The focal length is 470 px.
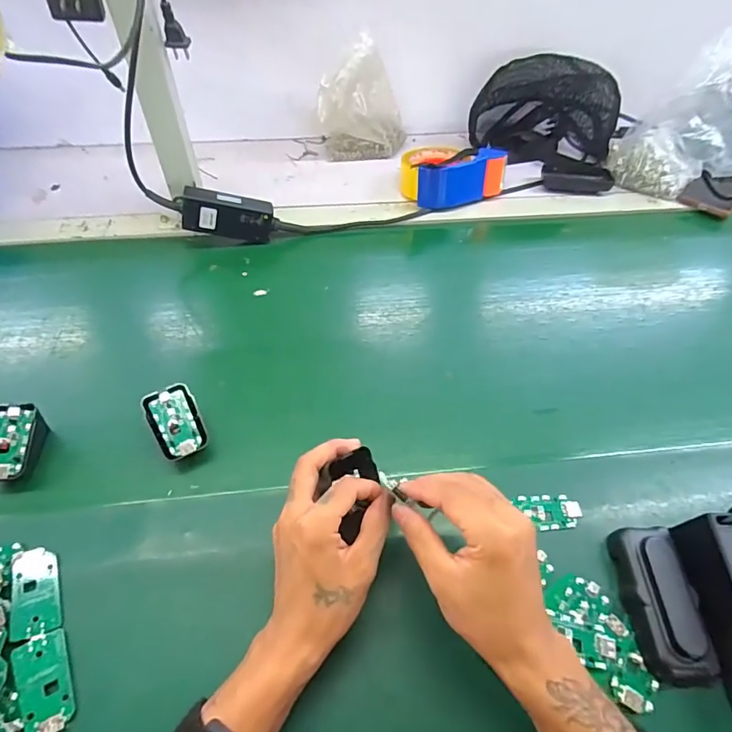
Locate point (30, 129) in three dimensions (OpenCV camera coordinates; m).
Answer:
(-0.589, -0.416, 0.819)

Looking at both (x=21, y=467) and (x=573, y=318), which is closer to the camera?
(x=21, y=467)

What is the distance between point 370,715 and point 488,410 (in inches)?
11.66

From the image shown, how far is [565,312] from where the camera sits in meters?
0.588

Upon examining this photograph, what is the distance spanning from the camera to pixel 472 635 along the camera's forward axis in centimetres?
28.9

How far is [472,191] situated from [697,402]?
414 mm

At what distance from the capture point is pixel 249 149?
832 mm

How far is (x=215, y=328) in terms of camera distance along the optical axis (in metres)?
0.548

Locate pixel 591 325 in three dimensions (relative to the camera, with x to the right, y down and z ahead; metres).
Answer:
(0.280, -0.050, 0.577)

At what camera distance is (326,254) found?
661 mm

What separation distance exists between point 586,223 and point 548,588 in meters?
0.565

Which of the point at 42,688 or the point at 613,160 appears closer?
the point at 42,688

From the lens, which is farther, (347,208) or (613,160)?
(613,160)

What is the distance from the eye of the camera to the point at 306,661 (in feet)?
0.980

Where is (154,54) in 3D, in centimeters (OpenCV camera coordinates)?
(-23.2, -34.0, 51.0)

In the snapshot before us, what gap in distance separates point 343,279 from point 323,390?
0.584ft

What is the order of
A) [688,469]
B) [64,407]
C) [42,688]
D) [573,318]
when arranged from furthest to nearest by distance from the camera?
[573,318], [64,407], [688,469], [42,688]

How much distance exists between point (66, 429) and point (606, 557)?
20.98 inches

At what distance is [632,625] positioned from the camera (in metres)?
0.362

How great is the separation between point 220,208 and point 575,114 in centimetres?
66.8

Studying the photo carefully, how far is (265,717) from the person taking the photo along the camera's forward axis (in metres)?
0.284

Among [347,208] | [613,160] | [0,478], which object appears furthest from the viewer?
[613,160]

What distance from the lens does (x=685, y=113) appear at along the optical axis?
698 mm
